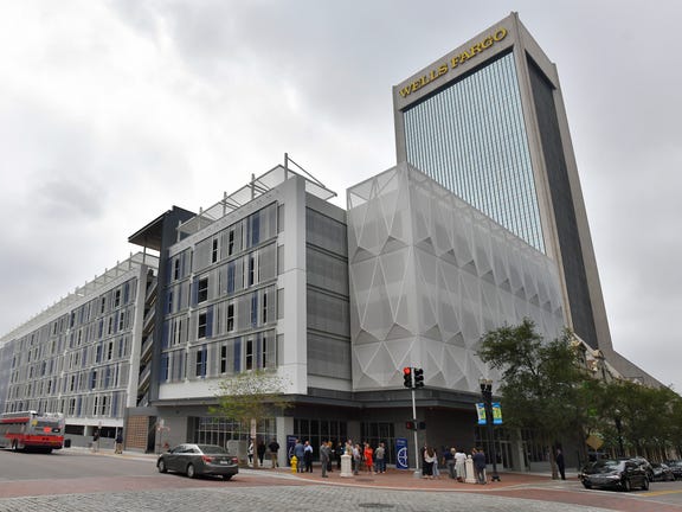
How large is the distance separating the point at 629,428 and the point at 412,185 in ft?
104

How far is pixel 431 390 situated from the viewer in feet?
104

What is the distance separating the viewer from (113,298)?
60.3 m

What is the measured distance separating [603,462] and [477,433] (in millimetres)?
13818

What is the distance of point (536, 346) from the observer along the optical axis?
32.2 metres

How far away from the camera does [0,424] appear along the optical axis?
4078cm

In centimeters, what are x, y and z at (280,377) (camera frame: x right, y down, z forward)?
(-392, 780, 3320)

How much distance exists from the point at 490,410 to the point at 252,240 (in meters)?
21.7

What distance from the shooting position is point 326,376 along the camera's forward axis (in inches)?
1367

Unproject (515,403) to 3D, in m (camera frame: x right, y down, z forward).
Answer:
(10.30, 8.70, 30.44)

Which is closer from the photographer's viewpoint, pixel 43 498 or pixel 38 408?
pixel 43 498

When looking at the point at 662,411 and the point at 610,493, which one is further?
the point at 662,411

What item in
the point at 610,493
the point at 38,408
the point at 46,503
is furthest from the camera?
the point at 38,408

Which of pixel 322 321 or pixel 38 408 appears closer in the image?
pixel 322 321

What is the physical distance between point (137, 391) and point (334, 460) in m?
29.0

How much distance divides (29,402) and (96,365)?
2793cm

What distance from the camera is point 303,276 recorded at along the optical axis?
35043 millimetres

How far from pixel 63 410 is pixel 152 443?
27.6 meters

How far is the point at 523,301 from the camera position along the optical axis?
50013 millimetres

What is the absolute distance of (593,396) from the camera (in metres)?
36.9

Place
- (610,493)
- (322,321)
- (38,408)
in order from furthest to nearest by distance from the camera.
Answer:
1. (38,408)
2. (322,321)
3. (610,493)

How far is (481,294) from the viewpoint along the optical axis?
1680 inches

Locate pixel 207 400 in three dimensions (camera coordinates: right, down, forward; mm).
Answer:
(-9913, 10708, 38481)
